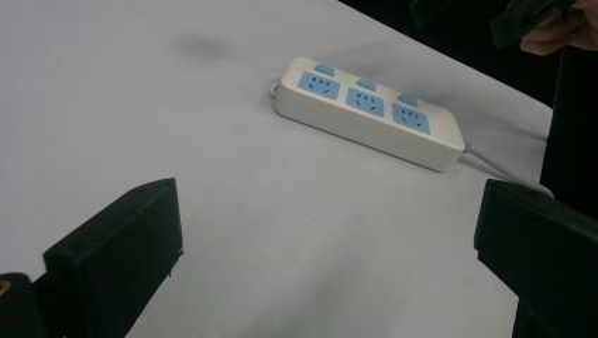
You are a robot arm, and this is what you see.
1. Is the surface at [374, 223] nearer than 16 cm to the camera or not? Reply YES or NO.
NO
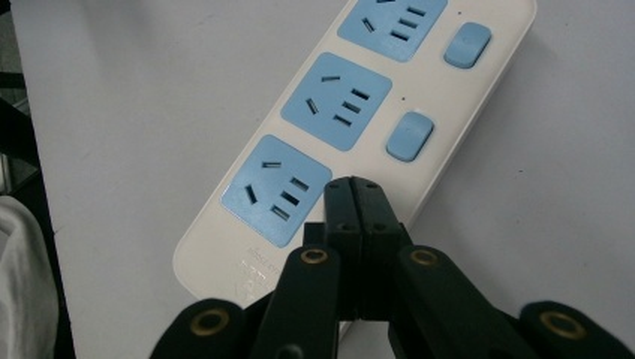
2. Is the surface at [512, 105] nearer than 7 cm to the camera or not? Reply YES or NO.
NO
